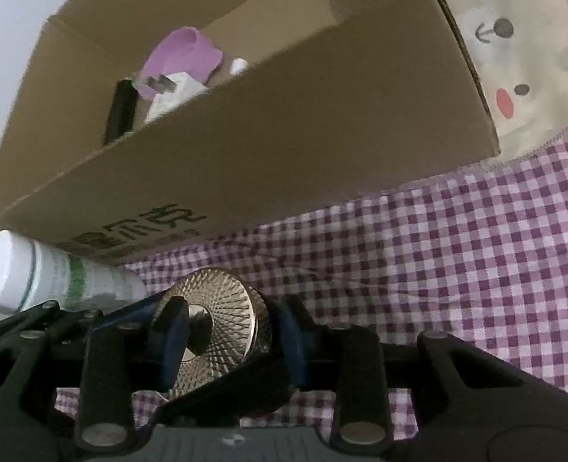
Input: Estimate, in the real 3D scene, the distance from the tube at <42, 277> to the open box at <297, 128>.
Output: about 17 centimetres
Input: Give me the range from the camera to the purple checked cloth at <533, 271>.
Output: about 16 centimetres
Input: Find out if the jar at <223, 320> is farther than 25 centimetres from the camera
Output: no
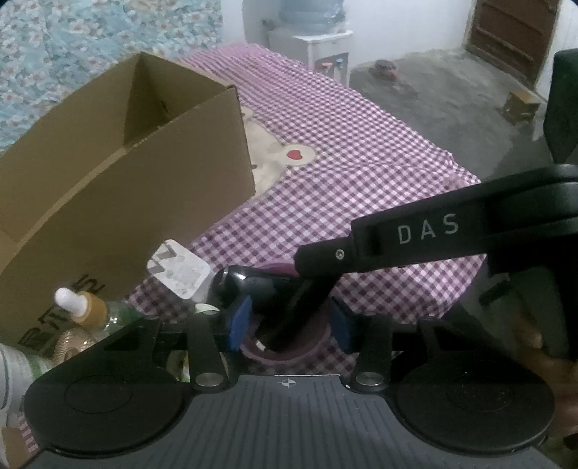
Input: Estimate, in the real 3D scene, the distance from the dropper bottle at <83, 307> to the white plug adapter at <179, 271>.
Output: about 7 centimetres
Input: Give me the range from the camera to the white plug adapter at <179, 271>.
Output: about 16 centimetres
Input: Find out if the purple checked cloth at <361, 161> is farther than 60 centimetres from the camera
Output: no
